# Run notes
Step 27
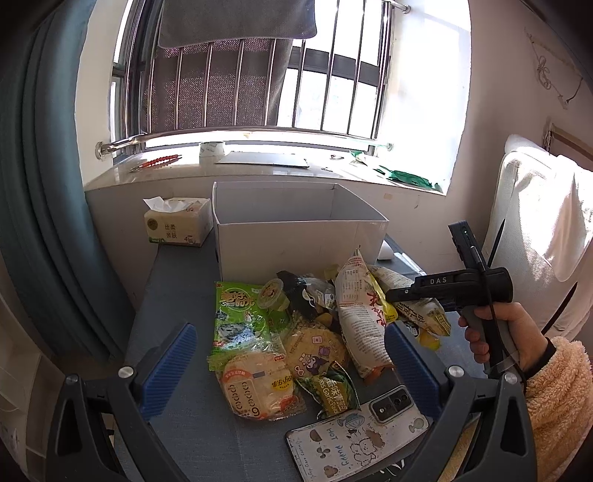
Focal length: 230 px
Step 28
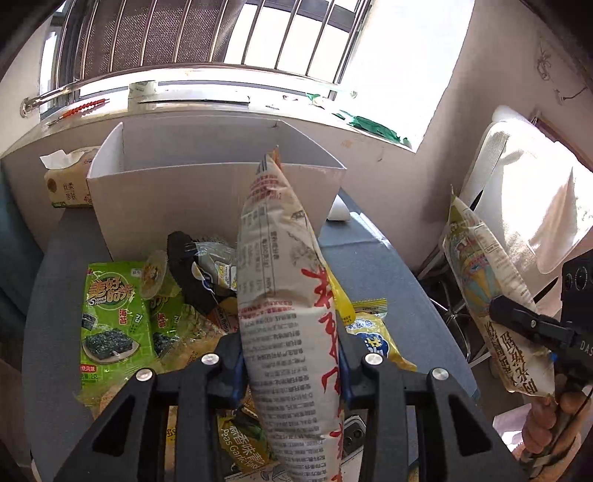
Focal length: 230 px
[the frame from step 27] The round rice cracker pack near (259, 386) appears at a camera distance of 205 millimetres.
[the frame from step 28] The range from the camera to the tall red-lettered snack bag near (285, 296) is 83 millimetres.
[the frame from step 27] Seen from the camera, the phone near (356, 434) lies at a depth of 184 millimetres.
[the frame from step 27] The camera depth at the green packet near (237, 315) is 284 millimetres.
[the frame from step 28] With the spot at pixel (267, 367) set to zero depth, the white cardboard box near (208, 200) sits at 135 millimetres.
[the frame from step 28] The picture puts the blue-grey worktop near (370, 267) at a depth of 329 millimetres.
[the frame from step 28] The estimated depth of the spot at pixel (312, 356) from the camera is 75 millimetres.
